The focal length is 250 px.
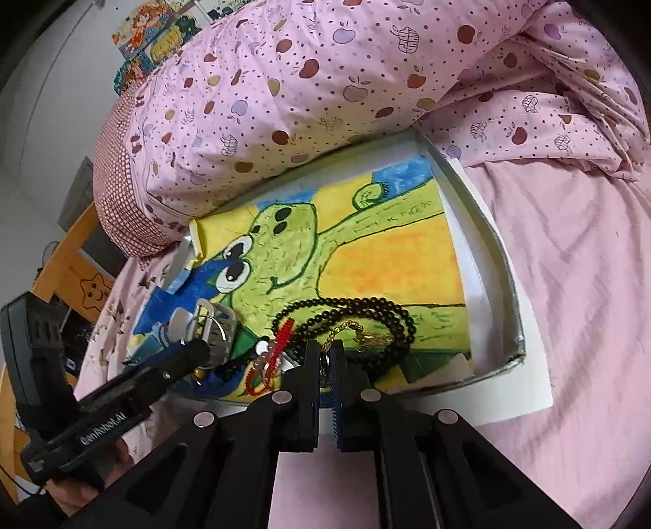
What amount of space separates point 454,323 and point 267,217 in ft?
0.796

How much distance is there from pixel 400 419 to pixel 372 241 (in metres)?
0.158

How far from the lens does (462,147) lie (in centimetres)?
20.9

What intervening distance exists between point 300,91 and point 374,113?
2.69 inches

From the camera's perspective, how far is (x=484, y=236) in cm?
13.1

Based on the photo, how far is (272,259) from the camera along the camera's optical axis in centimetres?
25.1

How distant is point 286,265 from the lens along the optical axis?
0.236 metres

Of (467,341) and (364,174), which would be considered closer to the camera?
(467,341)

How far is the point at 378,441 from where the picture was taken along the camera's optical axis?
0.201 ft

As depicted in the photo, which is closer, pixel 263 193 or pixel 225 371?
pixel 225 371

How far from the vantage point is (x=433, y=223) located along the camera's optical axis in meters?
0.183

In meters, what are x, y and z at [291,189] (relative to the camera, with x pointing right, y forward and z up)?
(-0.037, 0.290, 0.116)

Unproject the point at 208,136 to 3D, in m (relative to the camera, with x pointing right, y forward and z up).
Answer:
(-0.117, 0.209, 0.153)

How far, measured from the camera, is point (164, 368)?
12.4cm

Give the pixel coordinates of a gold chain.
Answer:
(374, 340)

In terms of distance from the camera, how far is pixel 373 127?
0.208 metres

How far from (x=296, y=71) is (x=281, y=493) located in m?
0.314

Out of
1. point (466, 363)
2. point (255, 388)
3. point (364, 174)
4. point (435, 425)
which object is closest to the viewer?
point (435, 425)

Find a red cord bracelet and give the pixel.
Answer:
[273, 354]
